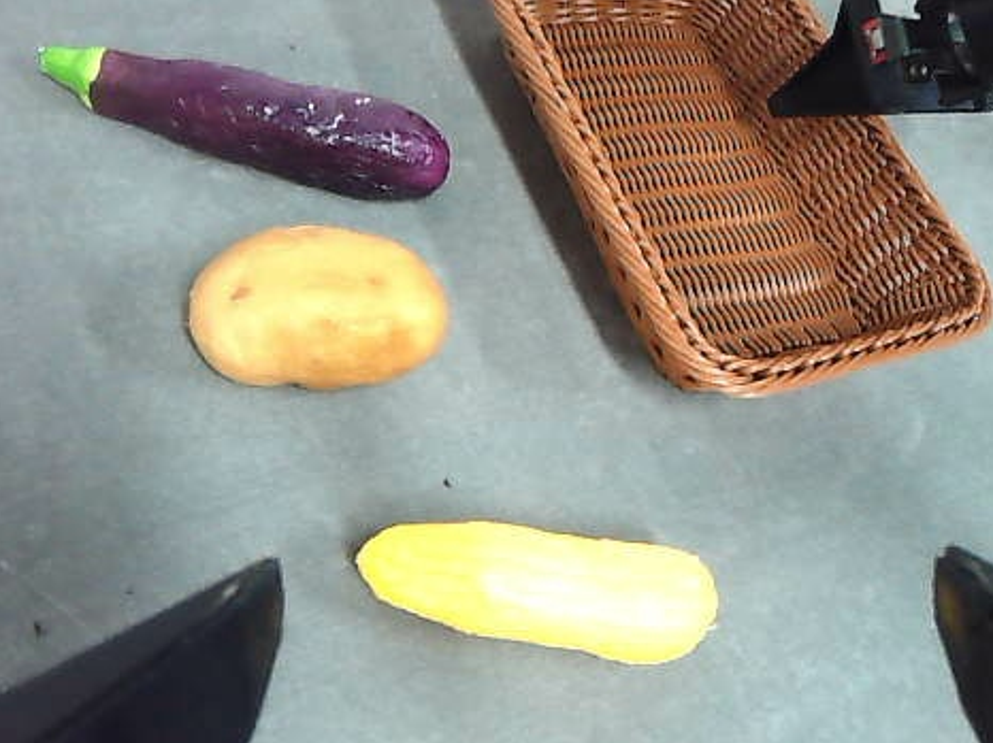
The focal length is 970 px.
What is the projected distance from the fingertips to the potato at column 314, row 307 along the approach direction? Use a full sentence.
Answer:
Depth-wise, along the approach, the potato at column 314, row 307 lies in front of the fingers by 8.8 inches.
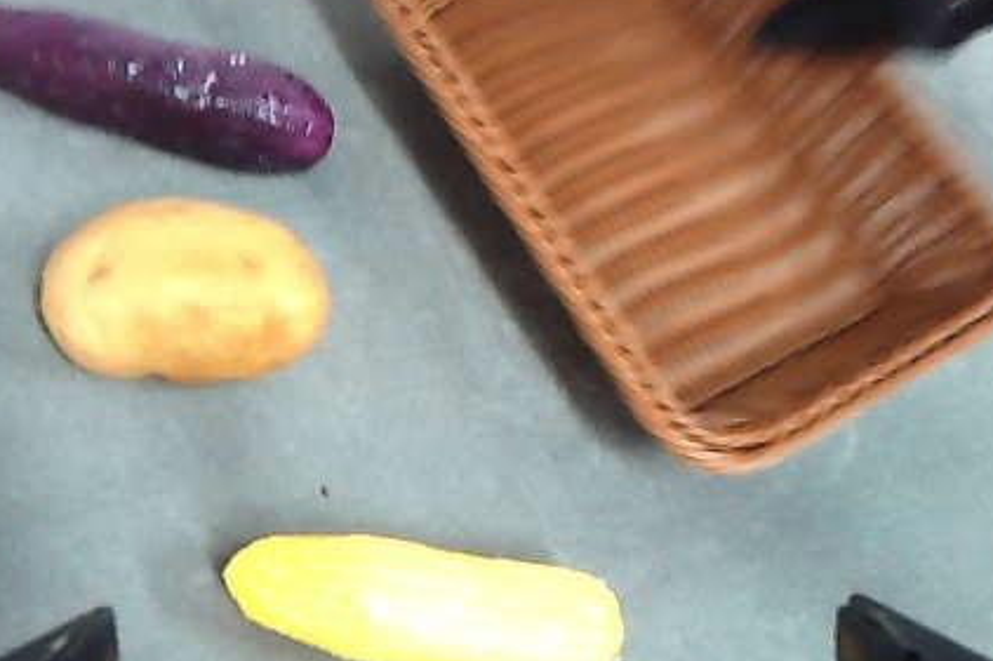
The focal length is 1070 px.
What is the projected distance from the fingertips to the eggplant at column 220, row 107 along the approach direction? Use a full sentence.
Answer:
Depth-wise, along the approach, the eggplant at column 220, row 107 lies in front of the fingers by 12.3 inches.
